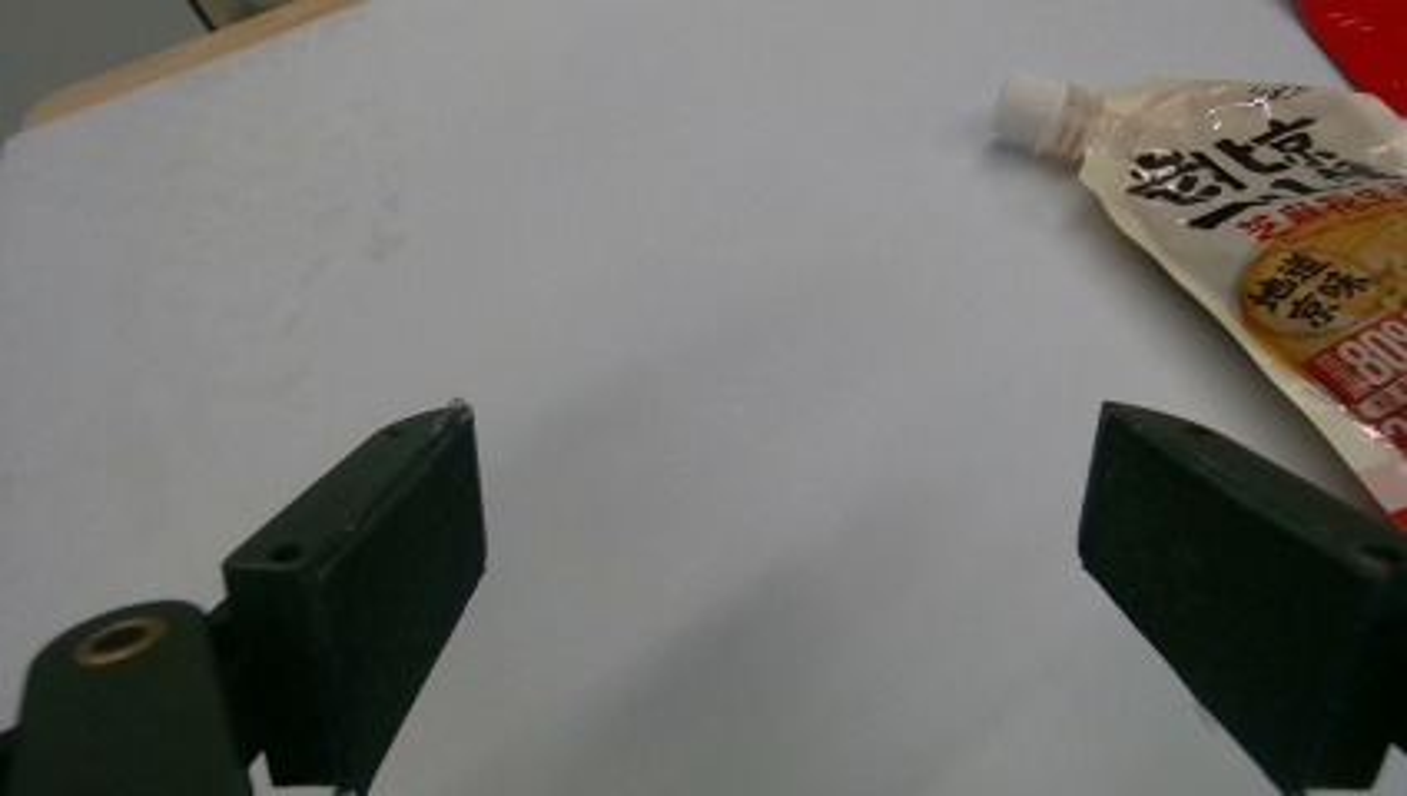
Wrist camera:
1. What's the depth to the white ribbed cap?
20.5 centimetres.
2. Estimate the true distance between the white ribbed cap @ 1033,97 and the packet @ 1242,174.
approx 5.8 centimetres
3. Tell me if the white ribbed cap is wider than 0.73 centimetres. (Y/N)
Y.
